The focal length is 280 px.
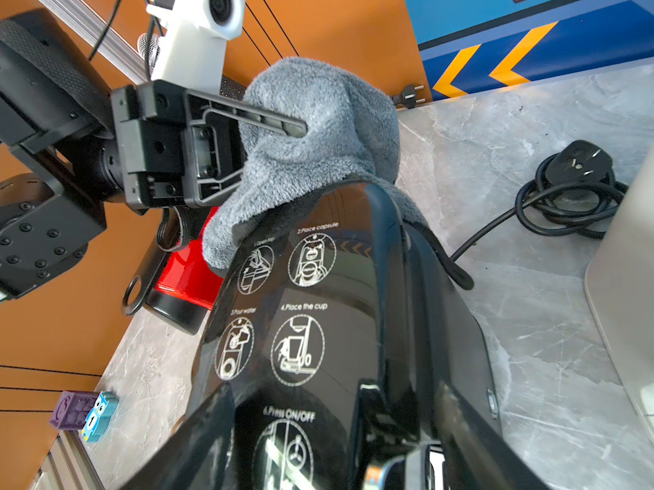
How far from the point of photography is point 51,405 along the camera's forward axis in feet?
2.00

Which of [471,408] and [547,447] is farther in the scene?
[547,447]

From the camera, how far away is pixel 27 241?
20.4 centimetres

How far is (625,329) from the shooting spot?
186 mm

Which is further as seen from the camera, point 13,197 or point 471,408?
point 13,197

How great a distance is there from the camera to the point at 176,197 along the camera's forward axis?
0.588 feet

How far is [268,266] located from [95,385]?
0.78 meters

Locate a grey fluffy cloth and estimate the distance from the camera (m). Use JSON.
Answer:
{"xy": [324, 138], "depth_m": 0.155}

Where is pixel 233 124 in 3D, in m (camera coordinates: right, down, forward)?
(-0.060, -0.072, 0.181)

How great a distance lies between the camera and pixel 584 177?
10.28 inches

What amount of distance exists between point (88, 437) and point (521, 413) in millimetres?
699

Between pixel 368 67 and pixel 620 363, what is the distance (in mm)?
477

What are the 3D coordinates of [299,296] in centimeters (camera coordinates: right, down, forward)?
(-1.2, 2.1, 12.2)

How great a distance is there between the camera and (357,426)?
0.273 ft

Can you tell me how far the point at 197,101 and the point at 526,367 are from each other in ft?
1.08

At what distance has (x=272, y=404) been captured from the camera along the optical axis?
0.10 meters

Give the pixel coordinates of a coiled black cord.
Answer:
(570, 198)

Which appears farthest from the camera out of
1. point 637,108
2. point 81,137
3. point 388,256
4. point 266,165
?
point 637,108

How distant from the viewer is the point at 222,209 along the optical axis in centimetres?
16.0
